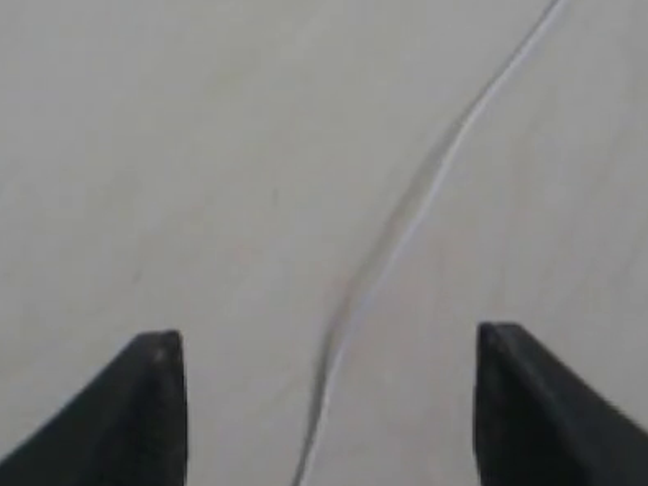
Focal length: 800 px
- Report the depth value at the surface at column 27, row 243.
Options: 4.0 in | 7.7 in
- 7.7 in
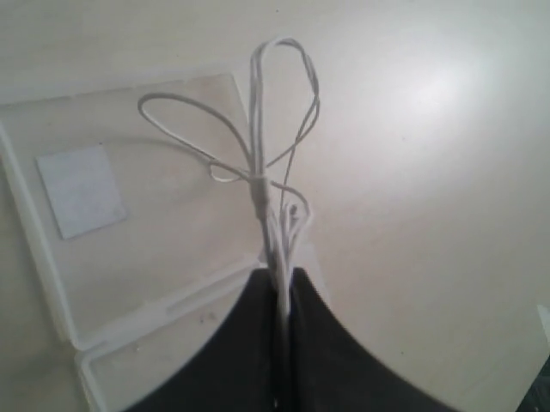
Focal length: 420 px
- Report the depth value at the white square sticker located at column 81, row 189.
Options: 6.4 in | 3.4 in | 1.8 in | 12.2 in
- 6.4 in
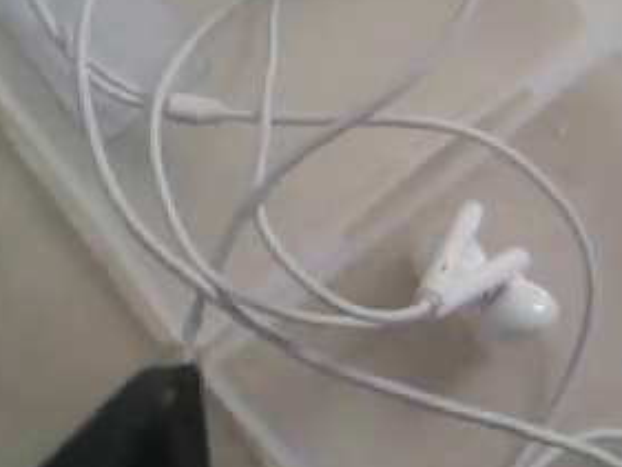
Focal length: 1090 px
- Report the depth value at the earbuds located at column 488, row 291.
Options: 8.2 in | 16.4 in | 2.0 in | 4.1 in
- 8.2 in
